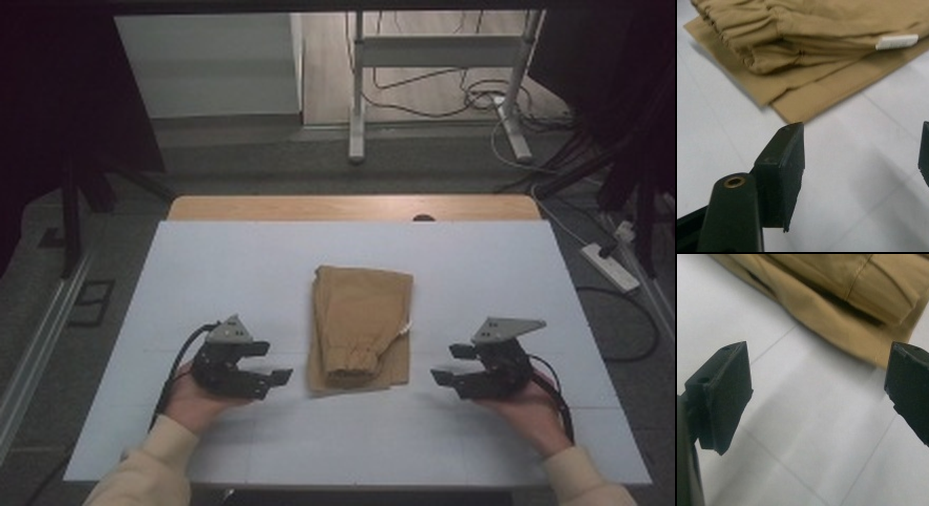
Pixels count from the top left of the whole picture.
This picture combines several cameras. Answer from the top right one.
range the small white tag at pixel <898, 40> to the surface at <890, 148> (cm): 8.8
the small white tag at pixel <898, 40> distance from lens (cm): 16.4
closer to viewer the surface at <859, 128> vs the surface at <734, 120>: surface at <859, 128>
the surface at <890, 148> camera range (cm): 13.1
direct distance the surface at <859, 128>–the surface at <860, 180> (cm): 3.5
